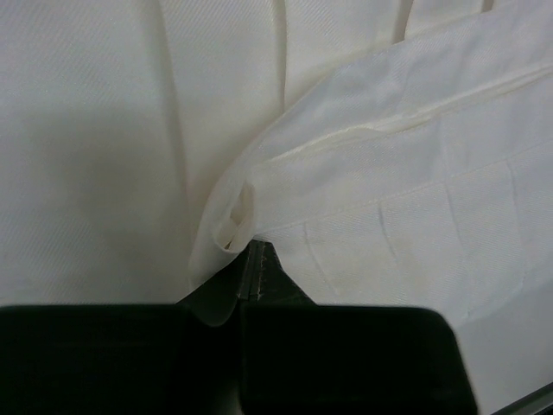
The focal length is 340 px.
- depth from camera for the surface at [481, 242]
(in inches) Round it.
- 8 in.
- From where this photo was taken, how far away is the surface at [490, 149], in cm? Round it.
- 18 cm.
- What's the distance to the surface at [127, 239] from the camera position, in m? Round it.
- 0.14 m.
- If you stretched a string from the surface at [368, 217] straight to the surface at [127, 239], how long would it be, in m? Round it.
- 0.11 m.
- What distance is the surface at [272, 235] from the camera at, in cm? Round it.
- 15 cm.
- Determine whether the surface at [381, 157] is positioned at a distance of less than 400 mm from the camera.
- Yes.
